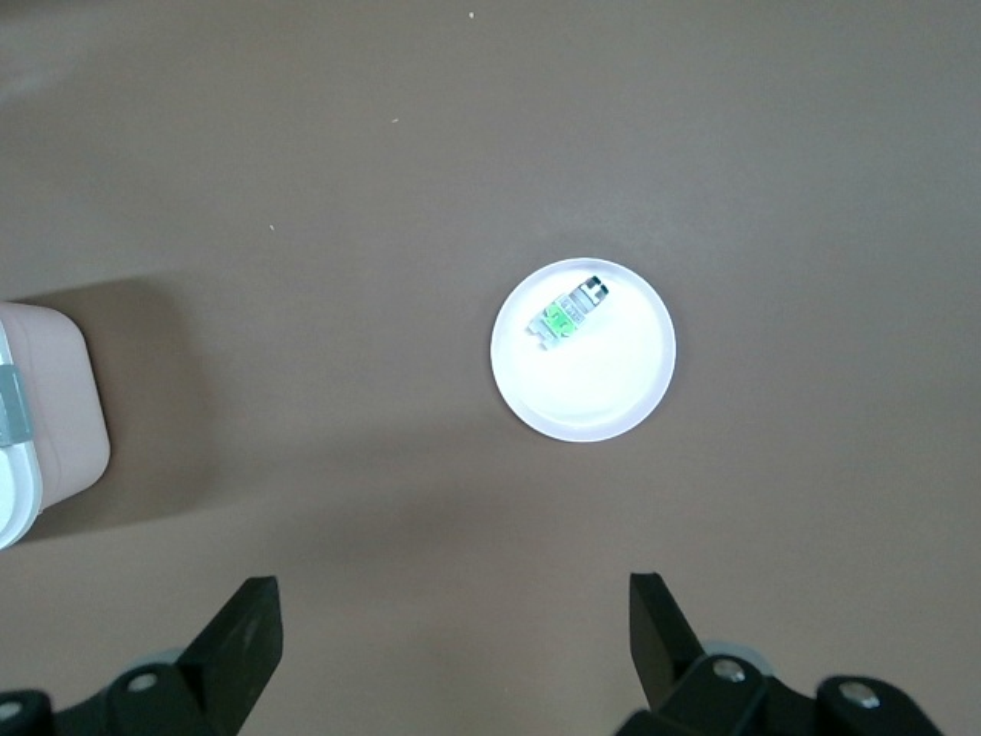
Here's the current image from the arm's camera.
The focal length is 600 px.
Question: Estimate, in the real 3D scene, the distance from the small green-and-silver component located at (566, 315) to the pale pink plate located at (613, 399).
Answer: 104 millimetres

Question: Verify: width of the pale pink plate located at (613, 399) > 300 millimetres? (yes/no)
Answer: no

